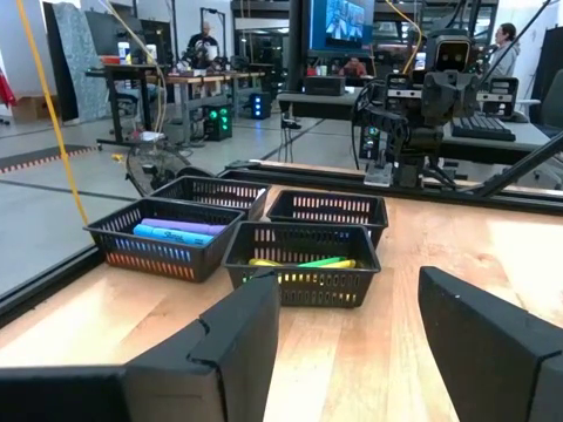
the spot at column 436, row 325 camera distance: 89 millimetres.
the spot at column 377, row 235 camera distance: 484 millimetres.
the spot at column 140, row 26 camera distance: 4024 millimetres.
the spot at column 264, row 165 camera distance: 848 millimetres.
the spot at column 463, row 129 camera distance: 975 millimetres.
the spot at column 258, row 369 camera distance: 82 millimetres.
